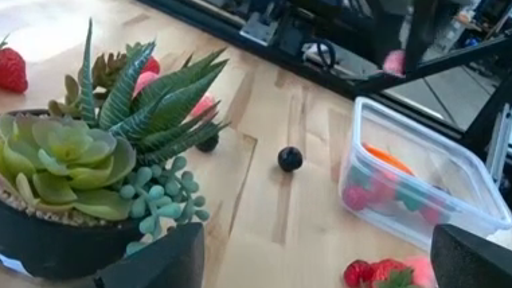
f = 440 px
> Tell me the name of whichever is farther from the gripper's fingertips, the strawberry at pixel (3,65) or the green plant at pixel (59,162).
the strawberry
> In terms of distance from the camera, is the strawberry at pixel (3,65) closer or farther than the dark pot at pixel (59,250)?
farther
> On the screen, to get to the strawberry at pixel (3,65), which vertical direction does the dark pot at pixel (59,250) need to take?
up
